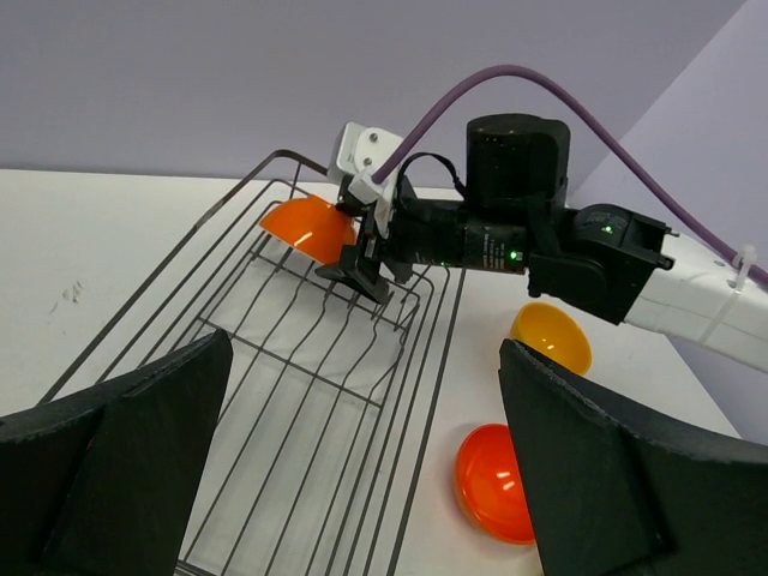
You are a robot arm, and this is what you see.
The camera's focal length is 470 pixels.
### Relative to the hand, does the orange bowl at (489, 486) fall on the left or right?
right

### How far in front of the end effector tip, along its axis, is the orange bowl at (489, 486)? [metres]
roughly 0.069 metres

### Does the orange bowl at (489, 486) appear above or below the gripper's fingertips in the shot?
below

